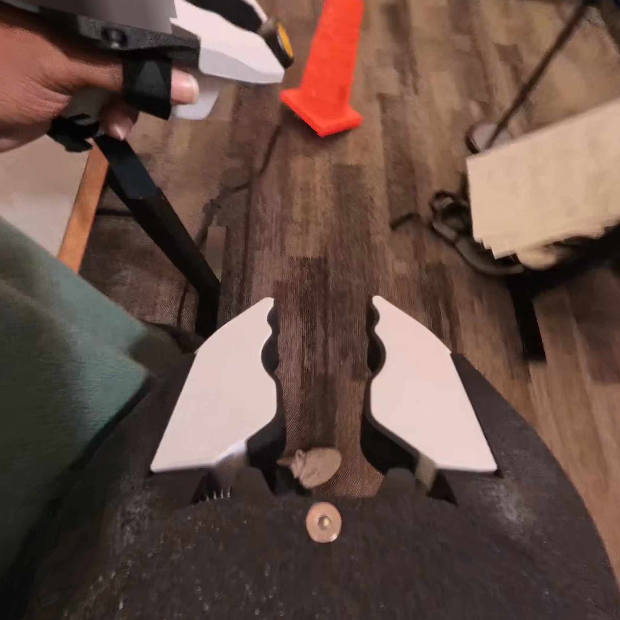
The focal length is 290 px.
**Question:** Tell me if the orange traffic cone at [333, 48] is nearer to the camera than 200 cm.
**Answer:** yes

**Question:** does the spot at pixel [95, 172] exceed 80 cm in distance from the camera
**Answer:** no

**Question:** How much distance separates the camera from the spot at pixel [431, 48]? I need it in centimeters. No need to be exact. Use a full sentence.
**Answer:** From where the picture was taken, the spot at pixel [431, 48] is about 169 cm away.

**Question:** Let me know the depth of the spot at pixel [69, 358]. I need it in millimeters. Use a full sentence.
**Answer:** From the viewpoint of this photo, the spot at pixel [69, 358] is 93 mm away.

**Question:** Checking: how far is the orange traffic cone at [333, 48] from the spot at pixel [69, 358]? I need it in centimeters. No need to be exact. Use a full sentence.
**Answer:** The vector from the orange traffic cone at [333, 48] to the spot at pixel [69, 358] has a length of 151 cm.

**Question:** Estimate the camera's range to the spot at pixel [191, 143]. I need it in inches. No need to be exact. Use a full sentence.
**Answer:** The camera sees the spot at pixel [191, 143] at a depth of 55 in.

